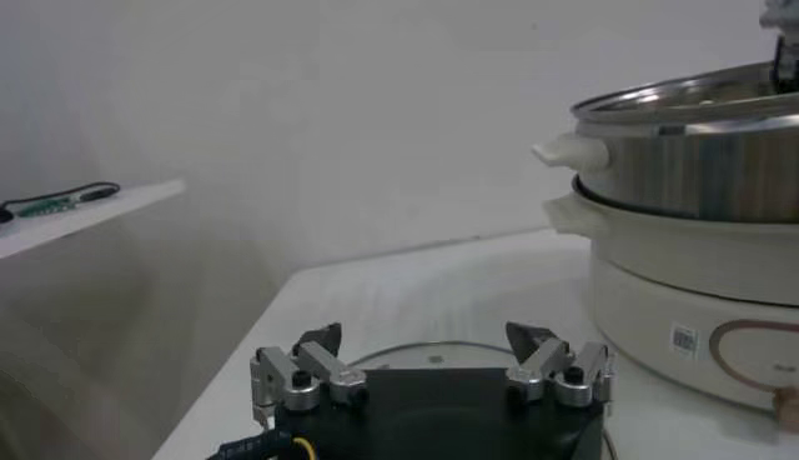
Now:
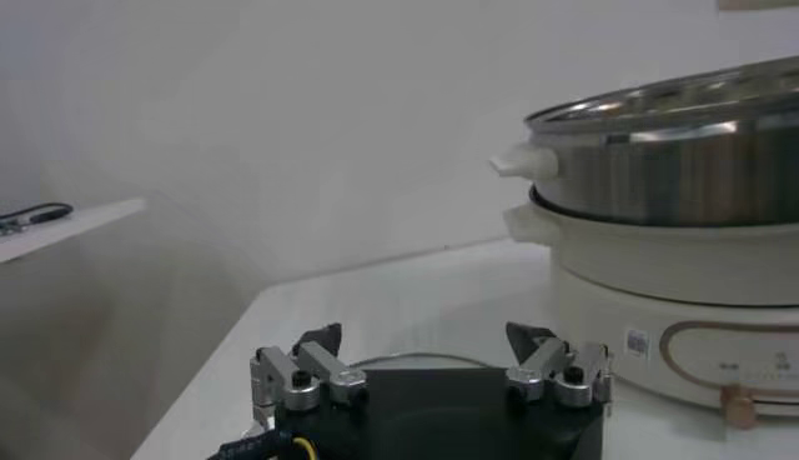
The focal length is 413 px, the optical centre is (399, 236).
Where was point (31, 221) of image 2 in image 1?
[82, 199]
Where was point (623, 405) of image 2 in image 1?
[669, 404]
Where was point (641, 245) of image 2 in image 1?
[693, 240]
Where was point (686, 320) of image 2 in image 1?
[740, 319]
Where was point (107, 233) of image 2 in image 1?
[149, 213]
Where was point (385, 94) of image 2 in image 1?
[421, 81]
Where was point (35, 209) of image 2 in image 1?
[86, 188]
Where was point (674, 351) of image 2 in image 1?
[725, 350]
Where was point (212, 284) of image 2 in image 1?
[247, 266]
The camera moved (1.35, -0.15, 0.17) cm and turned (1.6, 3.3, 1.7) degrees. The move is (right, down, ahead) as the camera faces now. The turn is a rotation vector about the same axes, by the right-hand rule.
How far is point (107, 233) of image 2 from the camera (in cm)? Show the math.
Match in image 1: (149, 213)
Lens distortion: small
Corrected for the turn = (149, 213) rotated by (-1.6, -3.3, -1.7) degrees = (115, 232)
Disparity in x = 115 - 107 = 8 px, too small to triangulate
Depth ≈ 69.8 cm
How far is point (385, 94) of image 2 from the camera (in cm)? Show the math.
Match in image 1: (421, 81)
Lens distortion: small
Corrected for the turn = (421, 81) rotated by (-1.6, -3.3, -1.7) degrees = (393, 94)
Disparity in x = 393 - 385 = 8 px, too small to triangulate
Depth ≈ 64.4 cm
